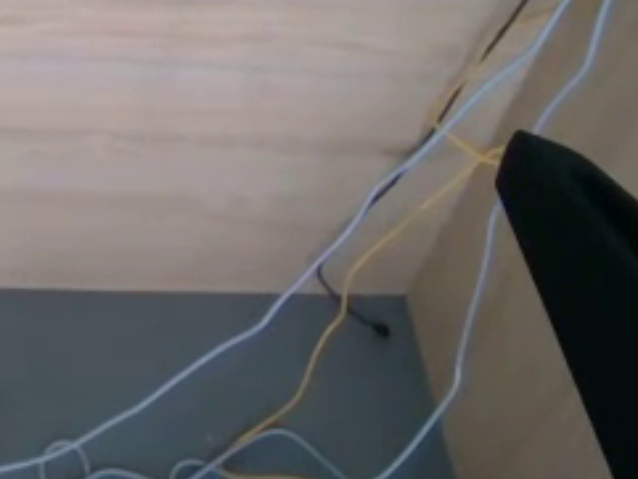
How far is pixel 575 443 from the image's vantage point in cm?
103.1

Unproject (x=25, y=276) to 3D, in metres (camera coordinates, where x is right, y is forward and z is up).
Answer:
(-0.411, 1.210, -0.057)

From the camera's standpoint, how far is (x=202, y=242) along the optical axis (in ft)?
4.01

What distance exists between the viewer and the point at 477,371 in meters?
1.21

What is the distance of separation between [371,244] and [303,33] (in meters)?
0.40

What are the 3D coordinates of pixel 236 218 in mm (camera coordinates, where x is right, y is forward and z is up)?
(-110, 1200, 25)

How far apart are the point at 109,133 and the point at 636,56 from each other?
55.0 centimetres

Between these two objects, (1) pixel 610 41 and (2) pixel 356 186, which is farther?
(2) pixel 356 186

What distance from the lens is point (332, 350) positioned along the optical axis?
4.326ft

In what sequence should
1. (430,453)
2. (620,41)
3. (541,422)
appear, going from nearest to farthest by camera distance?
1. (620,41)
2. (541,422)
3. (430,453)

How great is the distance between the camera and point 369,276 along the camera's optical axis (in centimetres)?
134.9

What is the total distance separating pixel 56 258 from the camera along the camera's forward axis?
1.19 m

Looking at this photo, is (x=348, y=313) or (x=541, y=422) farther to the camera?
(x=348, y=313)

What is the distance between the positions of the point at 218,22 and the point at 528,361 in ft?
1.72

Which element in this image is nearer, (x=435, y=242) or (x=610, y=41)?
(x=610, y=41)

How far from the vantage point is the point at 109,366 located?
1207 millimetres

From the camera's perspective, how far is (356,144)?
3.707 feet

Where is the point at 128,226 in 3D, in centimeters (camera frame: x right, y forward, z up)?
(-25.2, 116.8, 1.4)

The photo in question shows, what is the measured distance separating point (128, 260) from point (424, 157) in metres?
0.42

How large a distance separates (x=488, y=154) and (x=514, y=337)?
0.23 metres

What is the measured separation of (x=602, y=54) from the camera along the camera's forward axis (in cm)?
97.5

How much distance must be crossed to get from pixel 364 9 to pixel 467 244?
0.39m

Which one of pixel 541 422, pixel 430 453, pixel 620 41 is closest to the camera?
pixel 620 41
